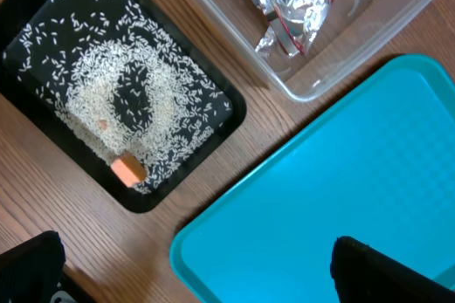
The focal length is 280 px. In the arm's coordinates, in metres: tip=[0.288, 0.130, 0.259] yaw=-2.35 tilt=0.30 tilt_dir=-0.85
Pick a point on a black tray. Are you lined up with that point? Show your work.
Black tray: at (24, 2)
Going straight down, the gripper lands at: (193, 141)
Gap right in the image ≈ -0.186 m
Gap up in the image ≈ 0.155 m
Image right, in the arm's axes = (cos(yaw), sin(yaw)) = (cos(-2.35), sin(-2.35)) = (-0.703, -0.711)
Image up, in the arm's axes = (-sin(yaw), cos(yaw)) = (0.711, -0.703)
Move = gap right · image right + gap up · image up = -0.186 · (-0.703, -0.711) + 0.155 · (0.711, -0.703) = (0.241, 0.023) m
New position = tip + move = (0.288, 0.130) + (0.241, 0.023) = (0.529, 0.153) m
Length of the move = √(0.241² + 0.023²) = 0.242 m
Lined up (within 0.02 m)? 0.242 ≥ 0.02, so no
